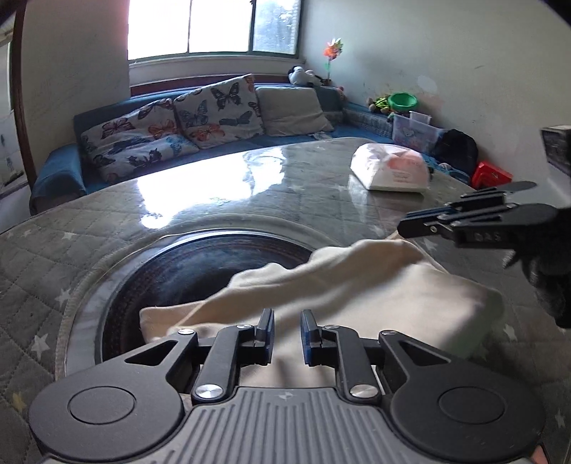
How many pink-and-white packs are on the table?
One
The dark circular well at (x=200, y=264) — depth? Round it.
It's about 25 cm away.
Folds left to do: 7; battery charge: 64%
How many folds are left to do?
There are 7 folds left to do.
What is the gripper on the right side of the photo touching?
A cream cloth
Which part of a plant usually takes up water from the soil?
The roots
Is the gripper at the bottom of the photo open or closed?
The gripper at the bottom is open.
